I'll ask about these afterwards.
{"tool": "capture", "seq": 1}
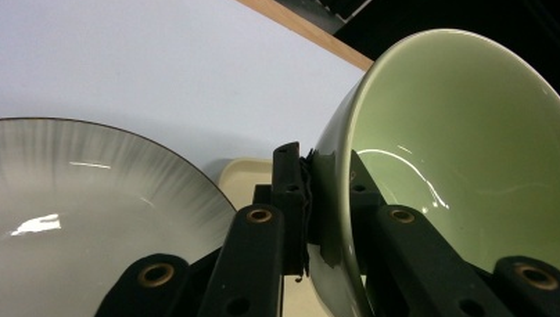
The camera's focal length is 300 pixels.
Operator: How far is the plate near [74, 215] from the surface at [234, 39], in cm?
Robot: roughly 24.7 cm
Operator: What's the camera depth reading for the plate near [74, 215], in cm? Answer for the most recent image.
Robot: Around 15.2 cm.
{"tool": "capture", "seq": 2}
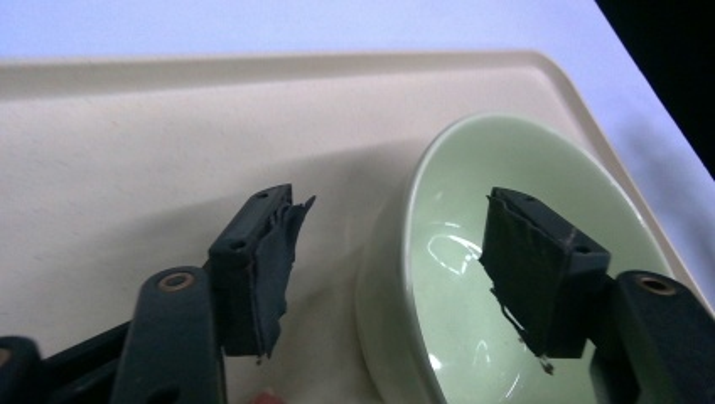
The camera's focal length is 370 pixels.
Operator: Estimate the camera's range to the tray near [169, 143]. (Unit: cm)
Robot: Approximately 13.3 cm.
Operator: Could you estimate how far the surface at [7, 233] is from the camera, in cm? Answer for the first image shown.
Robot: Roughly 13.3 cm from the viewpoint.
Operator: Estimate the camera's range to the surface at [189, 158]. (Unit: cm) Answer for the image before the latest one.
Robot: Looks like 22.1 cm.
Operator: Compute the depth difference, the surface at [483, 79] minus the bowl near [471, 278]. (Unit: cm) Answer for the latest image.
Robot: By about 7.3 cm.
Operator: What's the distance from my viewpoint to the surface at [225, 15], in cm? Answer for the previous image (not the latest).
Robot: 34.1 cm from the camera.
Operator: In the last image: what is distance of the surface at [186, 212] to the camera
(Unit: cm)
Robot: The camera is 12.7 cm from the surface at [186, 212].
